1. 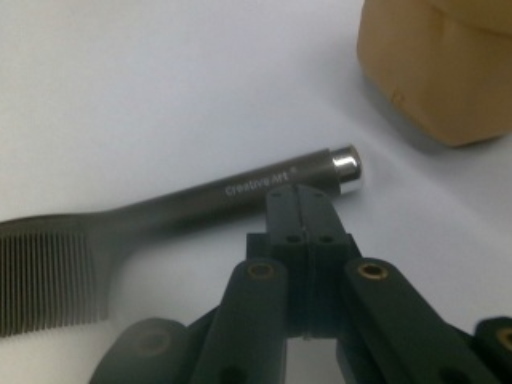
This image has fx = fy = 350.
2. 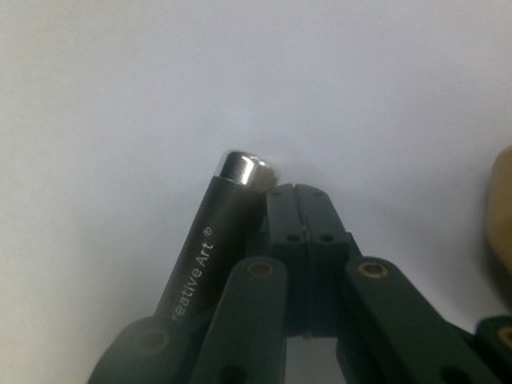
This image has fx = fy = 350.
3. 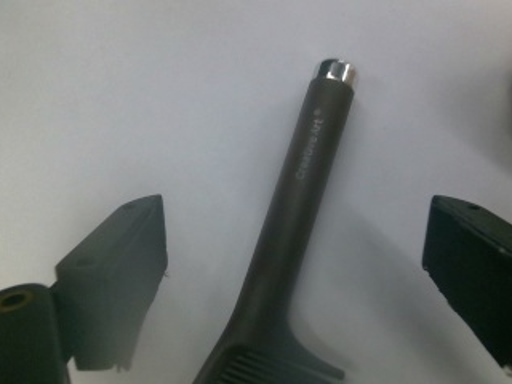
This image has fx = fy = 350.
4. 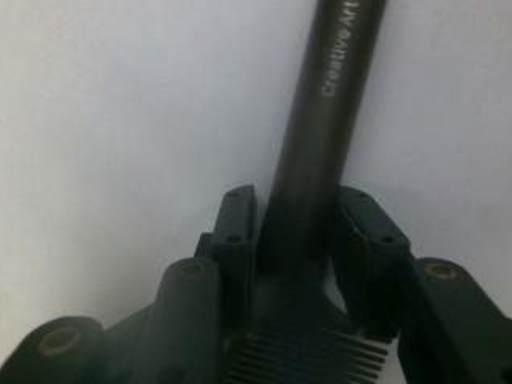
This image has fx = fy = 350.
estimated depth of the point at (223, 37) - 11.3 cm
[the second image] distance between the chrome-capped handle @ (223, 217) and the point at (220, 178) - 1.1 cm
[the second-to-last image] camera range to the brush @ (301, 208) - 13.1 cm
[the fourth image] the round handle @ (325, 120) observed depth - 8.0 cm
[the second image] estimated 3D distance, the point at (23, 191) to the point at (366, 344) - 13.1 cm
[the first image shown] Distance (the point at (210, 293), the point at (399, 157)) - 9.7 cm
